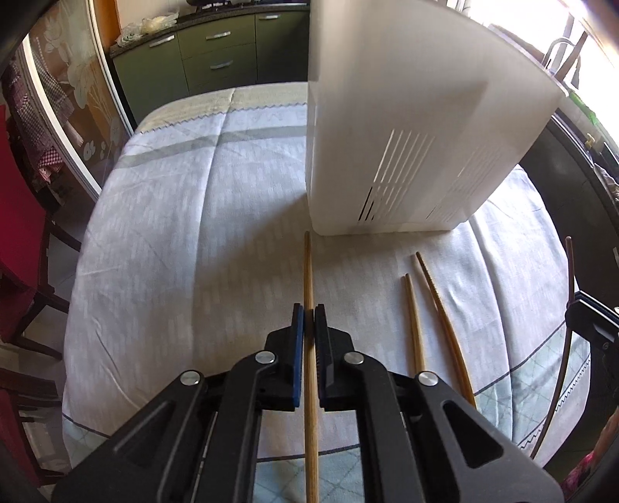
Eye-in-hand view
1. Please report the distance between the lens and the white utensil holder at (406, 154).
4.0 inches.
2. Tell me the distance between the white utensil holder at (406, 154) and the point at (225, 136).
7.9 inches.
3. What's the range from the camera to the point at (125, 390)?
4.3 inches.
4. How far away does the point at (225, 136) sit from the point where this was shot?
8.9 inches.
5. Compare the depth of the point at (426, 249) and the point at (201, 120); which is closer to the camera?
The point at (426, 249).
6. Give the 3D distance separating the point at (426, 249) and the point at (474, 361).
3.8 inches.
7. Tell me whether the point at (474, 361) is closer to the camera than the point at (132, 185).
Yes.
